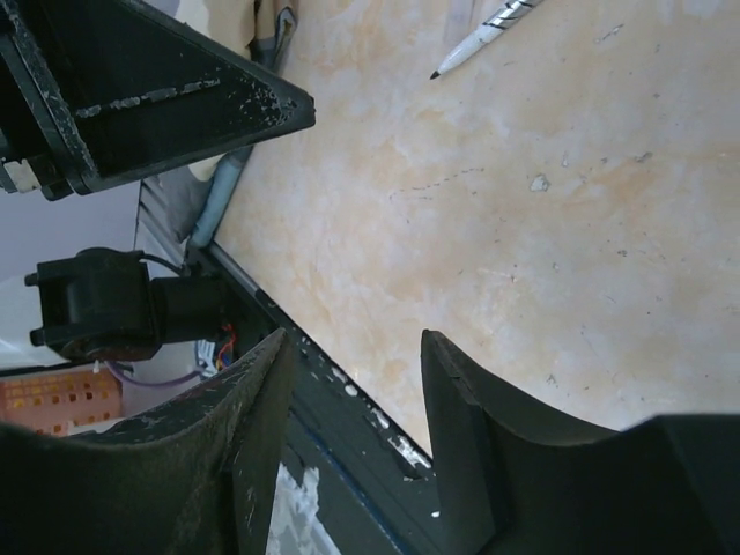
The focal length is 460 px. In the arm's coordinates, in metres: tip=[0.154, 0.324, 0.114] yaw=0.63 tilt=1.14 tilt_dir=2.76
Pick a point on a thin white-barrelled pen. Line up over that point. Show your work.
Thin white-barrelled pen: pixel (483, 31)
Going straight down, the gripper lands at: (521, 325)
Error right in the image ~ -0.013 m
Error up in the image ~ 0.145 m
Image right, in the arm's axes = (cos(yaw), sin(yaw)) = (cos(0.63), sin(0.63)) = (0.808, 0.589)
Image up, in the arm's axes = (-sin(yaw), cos(yaw)) = (-0.589, 0.808)
Move = error right * image right + error up * image up = -0.013 * (0.808, 0.589) + 0.145 * (-0.589, 0.808) = (-0.096, 0.110) m
New position = tip + move = (0.154, 0.324) + (-0.096, 0.110) = (0.058, 0.434) m
Distance to move = sqrt((-0.096)**2 + 0.110**2) = 0.146 m
Already lined up (within 0.02 m)? 0.146 >= 0.02, so no
